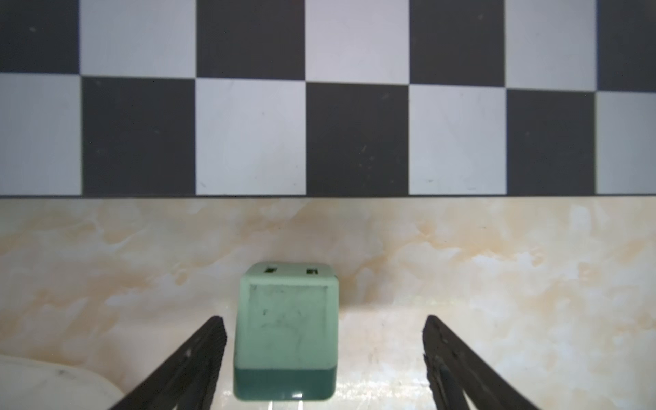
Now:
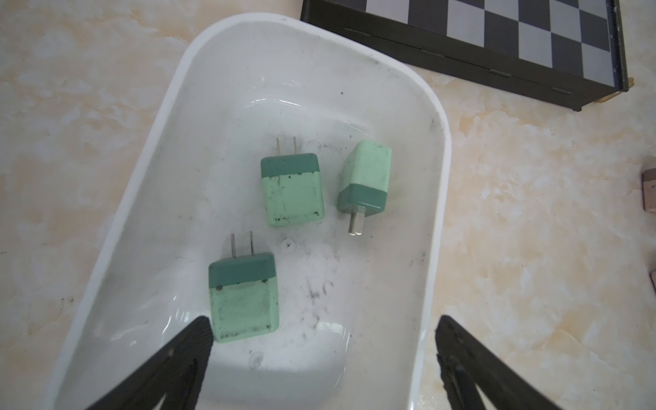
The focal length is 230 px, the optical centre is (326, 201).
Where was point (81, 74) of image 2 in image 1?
out of view
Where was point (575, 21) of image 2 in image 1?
[582, 31]
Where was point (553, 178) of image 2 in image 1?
[532, 357]
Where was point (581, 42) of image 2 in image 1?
[597, 92]
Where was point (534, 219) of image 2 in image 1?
out of view
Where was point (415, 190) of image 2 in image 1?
out of view
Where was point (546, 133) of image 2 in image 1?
[521, 264]
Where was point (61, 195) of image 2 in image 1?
out of view
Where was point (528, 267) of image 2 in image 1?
out of view
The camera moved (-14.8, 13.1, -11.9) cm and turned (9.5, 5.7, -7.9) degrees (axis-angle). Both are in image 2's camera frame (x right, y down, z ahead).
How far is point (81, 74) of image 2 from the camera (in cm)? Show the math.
Same point in image 1: out of view, so can't triangulate
Depth ≈ 17.1 cm
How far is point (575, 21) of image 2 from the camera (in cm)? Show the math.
Same point in image 1: (582, 31)
Lens distortion: small, but non-square pixels can throw off triangulation
Depth ≈ 21.8 cm
